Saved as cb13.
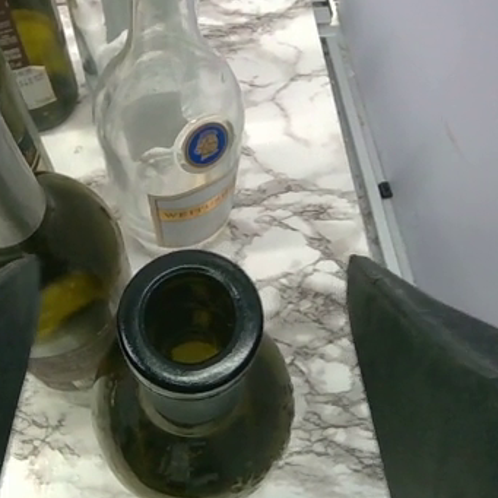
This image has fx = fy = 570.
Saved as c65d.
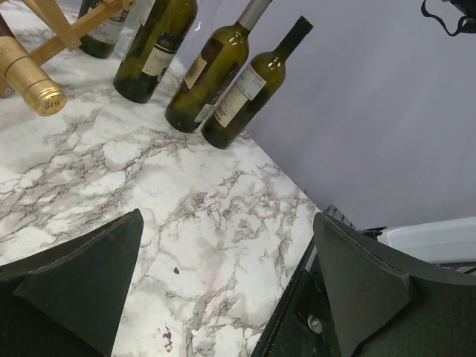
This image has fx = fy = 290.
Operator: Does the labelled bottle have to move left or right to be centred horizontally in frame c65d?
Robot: right
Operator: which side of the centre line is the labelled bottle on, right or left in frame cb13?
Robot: left
